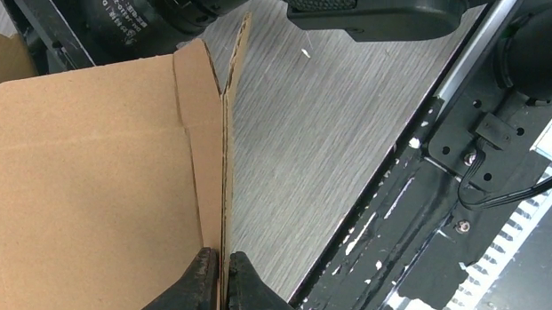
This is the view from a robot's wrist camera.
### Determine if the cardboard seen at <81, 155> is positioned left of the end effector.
yes

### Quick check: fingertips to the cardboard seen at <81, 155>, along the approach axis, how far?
1.6 inches forward.

